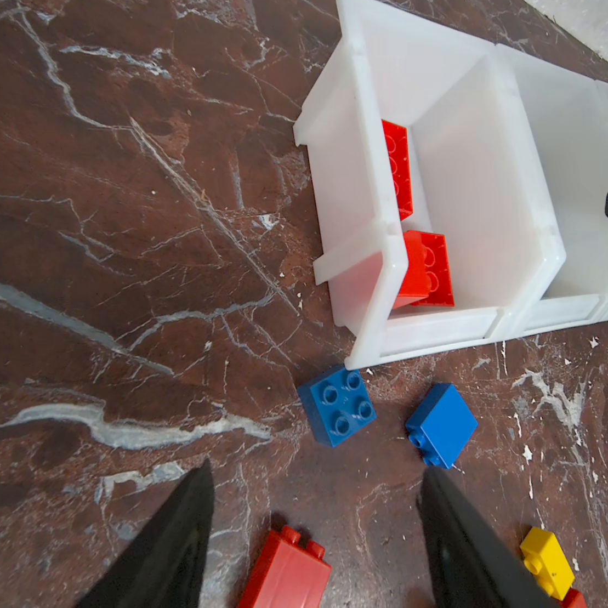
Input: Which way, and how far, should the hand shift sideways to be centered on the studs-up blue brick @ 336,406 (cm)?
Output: Approximately 1.2 centimetres to the right.
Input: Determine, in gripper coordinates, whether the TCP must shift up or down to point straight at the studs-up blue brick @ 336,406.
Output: Go down.
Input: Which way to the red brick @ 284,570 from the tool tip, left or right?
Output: Left.
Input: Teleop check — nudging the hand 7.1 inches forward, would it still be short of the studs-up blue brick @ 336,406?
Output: No
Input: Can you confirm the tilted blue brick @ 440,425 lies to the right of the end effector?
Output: Yes
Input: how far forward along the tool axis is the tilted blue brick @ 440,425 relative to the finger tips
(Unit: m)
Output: Approximately 0.106 metres.
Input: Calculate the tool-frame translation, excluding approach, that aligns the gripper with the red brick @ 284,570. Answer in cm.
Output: The sideways and vertical offset from the gripper's axis to the red brick @ 284,570 is 1.4 centimetres to the left and 10.6 centimetres down.
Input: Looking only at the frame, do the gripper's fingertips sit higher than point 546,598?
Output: Yes.
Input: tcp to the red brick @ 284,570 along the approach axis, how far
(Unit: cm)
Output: Looks like 3.6 centimetres.
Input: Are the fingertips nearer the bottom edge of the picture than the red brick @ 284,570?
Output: No.
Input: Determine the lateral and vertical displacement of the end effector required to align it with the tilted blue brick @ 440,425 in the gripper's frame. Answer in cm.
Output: It's 7.9 centimetres to the right and 9.4 centimetres down.
